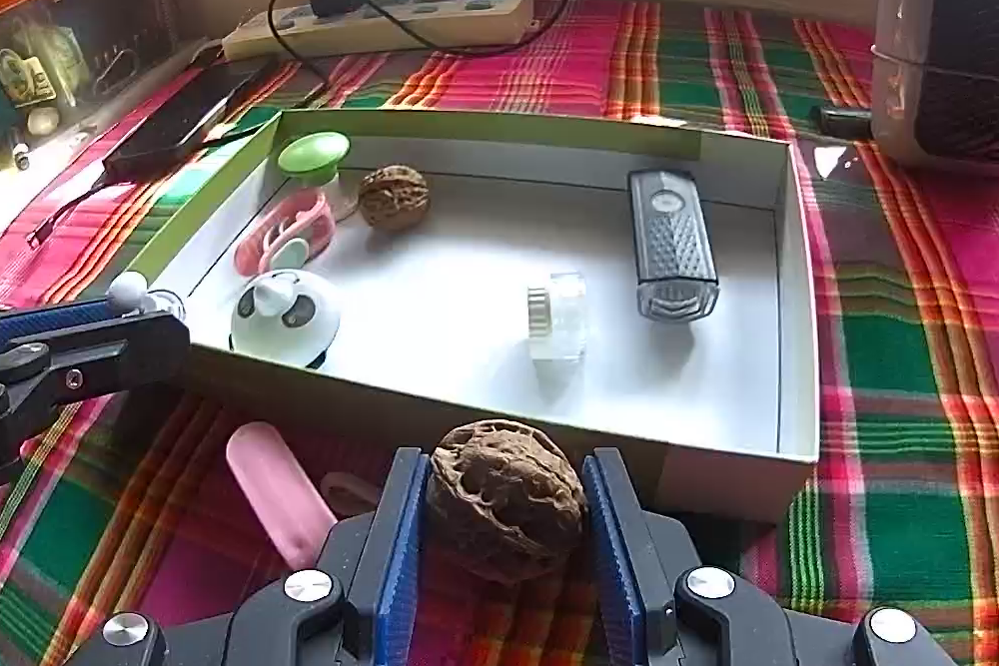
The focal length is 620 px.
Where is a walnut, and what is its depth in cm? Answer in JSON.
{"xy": [506, 497], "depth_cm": 10.2}
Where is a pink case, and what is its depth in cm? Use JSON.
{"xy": [268, 474], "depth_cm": 15.5}
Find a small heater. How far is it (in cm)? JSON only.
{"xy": [967, 51], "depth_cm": 20.5}
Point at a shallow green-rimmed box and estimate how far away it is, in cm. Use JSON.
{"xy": [706, 407], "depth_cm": 18.2}
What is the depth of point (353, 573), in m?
0.080
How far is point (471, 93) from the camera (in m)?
0.354
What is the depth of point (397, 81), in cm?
37.4
